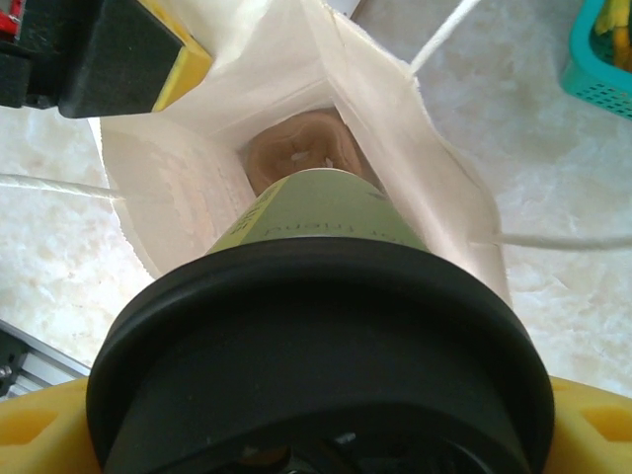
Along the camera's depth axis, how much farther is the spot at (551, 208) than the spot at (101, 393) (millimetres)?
The spot at (551, 208) sits 337 millimeters further back.
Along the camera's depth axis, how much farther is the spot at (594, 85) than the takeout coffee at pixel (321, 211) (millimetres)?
The spot at (594, 85) sits 256 millimeters further back.
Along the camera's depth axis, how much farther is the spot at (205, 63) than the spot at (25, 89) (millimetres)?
The spot at (205, 63) sits 61 millimeters further back.
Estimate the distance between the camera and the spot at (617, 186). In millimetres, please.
The camera is 397 millimeters from the spot at (617, 186).
